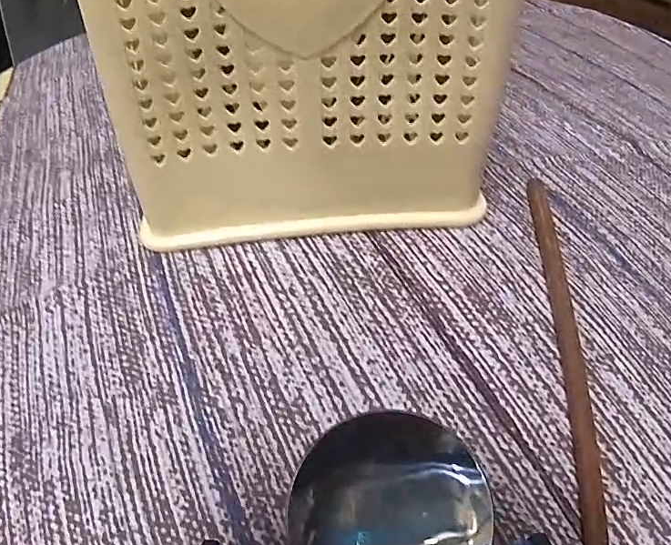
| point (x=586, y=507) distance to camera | 11.9 centimetres. |
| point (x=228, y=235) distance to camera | 20.1 centimetres. |
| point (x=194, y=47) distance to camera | 15.4 centimetres. |
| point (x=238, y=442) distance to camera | 14.0 centimetres. |
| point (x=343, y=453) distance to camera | 11.3 centimetres. |
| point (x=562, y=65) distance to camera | 35.9 centimetres. |
